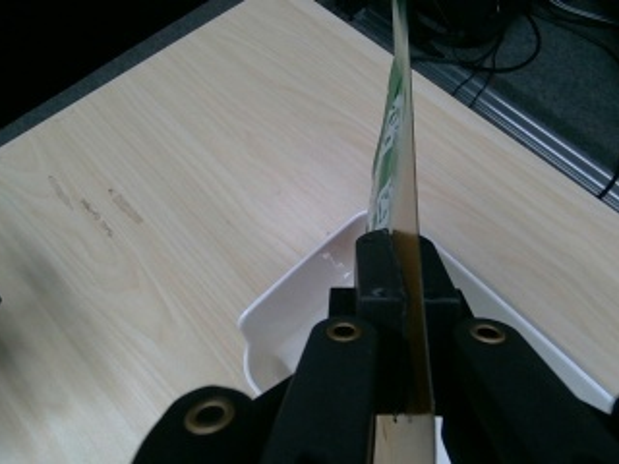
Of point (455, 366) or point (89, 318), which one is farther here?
point (89, 318)

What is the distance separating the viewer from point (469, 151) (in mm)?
401

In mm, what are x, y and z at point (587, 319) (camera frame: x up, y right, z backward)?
(-72, 227, -323)

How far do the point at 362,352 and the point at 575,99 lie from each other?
152.0 centimetres

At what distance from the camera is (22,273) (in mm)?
381

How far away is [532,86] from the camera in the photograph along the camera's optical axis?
1.29 meters

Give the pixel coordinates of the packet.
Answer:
[401,163]

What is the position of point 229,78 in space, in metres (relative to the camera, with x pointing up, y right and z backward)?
(0.166, -0.085, -0.463)

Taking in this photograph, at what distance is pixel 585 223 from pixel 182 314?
360mm

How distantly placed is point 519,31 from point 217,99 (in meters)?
1.37

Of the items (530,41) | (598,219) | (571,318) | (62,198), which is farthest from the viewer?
(530,41)

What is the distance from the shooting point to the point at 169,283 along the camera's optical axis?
1.203ft

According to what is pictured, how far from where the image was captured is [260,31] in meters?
0.49

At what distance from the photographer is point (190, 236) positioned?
0.38 meters

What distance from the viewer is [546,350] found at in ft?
0.77

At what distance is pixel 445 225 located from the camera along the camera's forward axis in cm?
37.0

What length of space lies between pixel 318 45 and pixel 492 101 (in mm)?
1006

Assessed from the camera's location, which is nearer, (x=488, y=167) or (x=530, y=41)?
(x=488, y=167)
